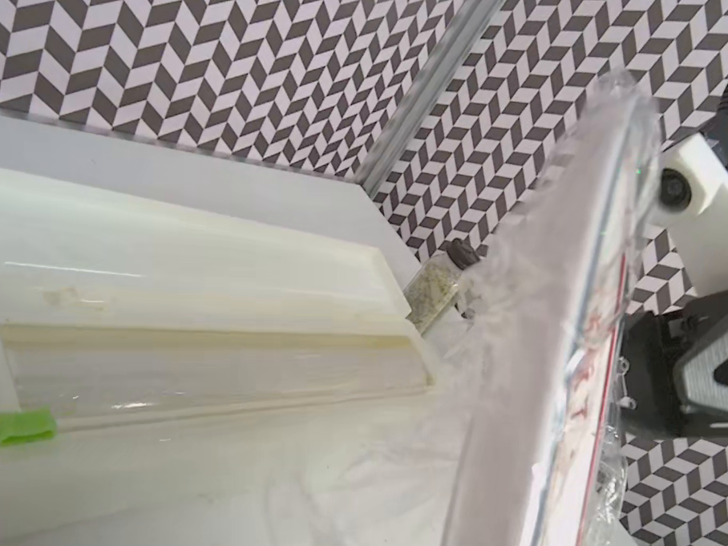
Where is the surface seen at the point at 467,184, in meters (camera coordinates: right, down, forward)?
(0.162, -0.121, 0.853)

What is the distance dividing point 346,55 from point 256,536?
0.597 metres

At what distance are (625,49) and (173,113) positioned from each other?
566 millimetres

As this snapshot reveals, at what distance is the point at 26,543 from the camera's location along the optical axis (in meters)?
0.269

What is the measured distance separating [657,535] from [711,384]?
67.3 cm

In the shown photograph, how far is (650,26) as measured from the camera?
0.705 meters

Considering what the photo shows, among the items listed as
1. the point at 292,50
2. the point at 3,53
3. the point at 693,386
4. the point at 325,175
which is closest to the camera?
the point at 693,386

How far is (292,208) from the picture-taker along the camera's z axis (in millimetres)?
744

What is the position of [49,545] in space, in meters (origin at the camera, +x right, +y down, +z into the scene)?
(-0.166, 0.136, 0.274)

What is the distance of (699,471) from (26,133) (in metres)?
0.862

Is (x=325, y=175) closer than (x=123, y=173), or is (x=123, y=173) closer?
(x=123, y=173)

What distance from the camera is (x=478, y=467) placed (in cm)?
7.8

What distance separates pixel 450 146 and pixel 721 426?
690 millimetres

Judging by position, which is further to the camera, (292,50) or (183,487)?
(292,50)

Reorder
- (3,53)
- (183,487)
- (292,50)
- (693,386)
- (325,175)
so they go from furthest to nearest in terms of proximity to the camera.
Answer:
(325,175), (292,50), (3,53), (183,487), (693,386)

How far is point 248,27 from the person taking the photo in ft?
2.091

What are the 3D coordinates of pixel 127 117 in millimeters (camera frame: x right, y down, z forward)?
(-251, -151, 610)

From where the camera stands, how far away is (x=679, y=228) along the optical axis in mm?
255

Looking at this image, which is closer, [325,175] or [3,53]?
[3,53]

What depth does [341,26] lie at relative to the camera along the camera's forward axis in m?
0.718

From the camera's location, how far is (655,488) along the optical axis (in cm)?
72.9

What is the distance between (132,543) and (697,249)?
0.334 metres

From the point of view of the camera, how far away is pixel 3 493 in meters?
0.238
